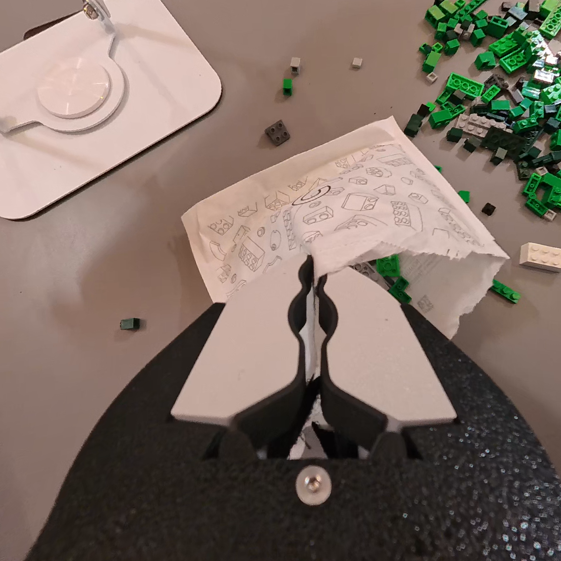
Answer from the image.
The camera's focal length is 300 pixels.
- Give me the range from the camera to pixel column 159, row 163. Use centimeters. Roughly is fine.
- 28 centimeters.
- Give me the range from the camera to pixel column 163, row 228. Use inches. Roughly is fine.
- 10 inches.
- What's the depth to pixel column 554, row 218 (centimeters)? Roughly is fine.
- 22 centimeters.
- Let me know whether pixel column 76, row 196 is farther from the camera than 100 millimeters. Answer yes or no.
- Yes.
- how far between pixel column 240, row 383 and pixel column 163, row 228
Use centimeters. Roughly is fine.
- 22 centimeters.
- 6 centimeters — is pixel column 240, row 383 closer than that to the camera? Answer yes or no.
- No.
